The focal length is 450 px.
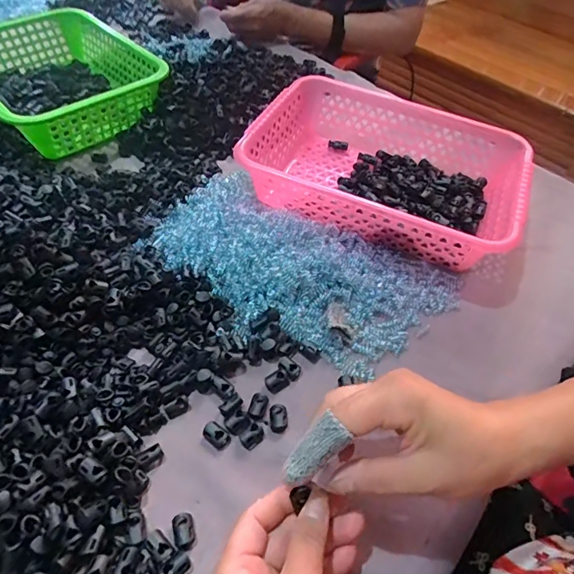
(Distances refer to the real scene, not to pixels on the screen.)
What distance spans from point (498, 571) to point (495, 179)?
0.44 m

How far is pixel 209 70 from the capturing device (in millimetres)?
652

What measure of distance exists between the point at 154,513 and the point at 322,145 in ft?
1.59

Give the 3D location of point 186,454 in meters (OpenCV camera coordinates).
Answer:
(-0.079, 0.131, 0.364)

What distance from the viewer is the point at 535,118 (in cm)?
127.5

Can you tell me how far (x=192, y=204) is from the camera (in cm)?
50.4

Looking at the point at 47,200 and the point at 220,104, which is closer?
the point at 47,200

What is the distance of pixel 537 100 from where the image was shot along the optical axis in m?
1.21

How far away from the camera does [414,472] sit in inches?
10.50

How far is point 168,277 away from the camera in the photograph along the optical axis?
17.47 inches

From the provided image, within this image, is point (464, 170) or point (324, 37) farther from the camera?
point (324, 37)

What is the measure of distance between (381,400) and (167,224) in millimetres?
334

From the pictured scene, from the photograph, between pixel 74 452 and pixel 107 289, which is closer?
pixel 74 452

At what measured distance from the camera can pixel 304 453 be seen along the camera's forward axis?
0.886ft

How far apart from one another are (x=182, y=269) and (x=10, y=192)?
0.18 metres

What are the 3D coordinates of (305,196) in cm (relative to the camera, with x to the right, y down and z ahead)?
(2.1, -10.1, 48.9)

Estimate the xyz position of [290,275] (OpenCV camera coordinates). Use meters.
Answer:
(0.004, -0.012, 0.442)

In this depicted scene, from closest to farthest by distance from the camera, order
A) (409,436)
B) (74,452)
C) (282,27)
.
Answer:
(409,436), (74,452), (282,27)

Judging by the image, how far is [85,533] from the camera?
1.001ft

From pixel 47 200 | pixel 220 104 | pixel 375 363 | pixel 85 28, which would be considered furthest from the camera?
pixel 85 28

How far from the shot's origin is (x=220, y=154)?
0.61 metres

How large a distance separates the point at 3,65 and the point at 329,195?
62.3cm

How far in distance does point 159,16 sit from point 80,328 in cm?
80.6
